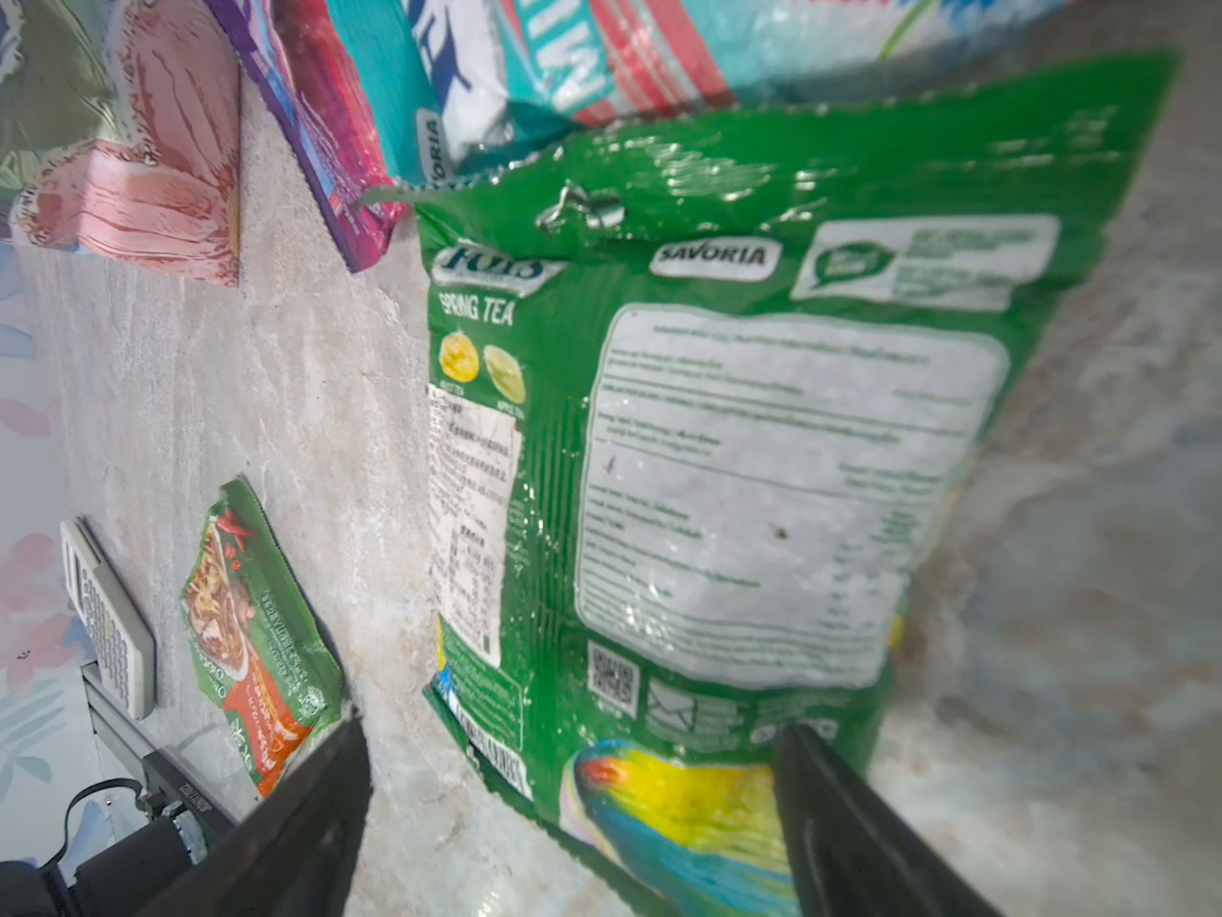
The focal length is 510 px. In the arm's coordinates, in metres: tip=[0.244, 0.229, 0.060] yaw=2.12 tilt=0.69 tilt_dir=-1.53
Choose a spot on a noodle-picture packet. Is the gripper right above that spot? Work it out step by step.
Noodle-picture packet: at (252, 627)
Where the gripper would land: (609, 711)
Error right in the image ≈ -0.202 m
Error up in the image ≈ -0.045 m (measured in the arm's xy plane; from this camera angle, the point appears above the landing spot)
Image right, in the arm's axes = (cos(yaw), sin(yaw)) = (cos(2.12), sin(2.12)) = (-0.522, 0.853)
Image up, in the arm's axes = (-sin(yaw), cos(yaw)) = (-0.853, -0.522)
Move = error right · image right + error up · image up = -0.202 · (-0.522, 0.853) + (-0.045) · (-0.853, -0.522) = (0.144, -0.149) m
Target = tip + move = (0.244, 0.229) + (0.144, -0.149) = (0.388, 0.080) m
Length of the move = √(0.144² + (-0.149)²) = 0.207 m
Lined up (within 0.02 m)? 0.207 ≥ 0.02, so no
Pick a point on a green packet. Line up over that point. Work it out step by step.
Green packet: at (712, 476)
Where the gripper would land: (609, 711)
Error right in the image ≈ 0.021 m
Error up in the image ≈ 0.048 m
Image right, in the arm's axes = (cos(yaw), sin(yaw)) = (cos(2.12), sin(2.12)) = (-0.522, 0.853)
Image up, in the arm's axes = (-sin(yaw), cos(yaw)) = (-0.853, -0.522)
Move = error right · image right + error up · image up = 0.021 · (-0.522, 0.853) + 0.048 · (-0.853, -0.522) = (-0.052, -0.007) m
Target = tip + move = (0.244, 0.229) + (-0.052, -0.007) = (0.192, 0.222) m
Length of the move = √((-0.052)² + (-0.007)²) = 0.052 m
Lined up to begin with (within 0.02 m)? 0.052 ≥ 0.02, so no
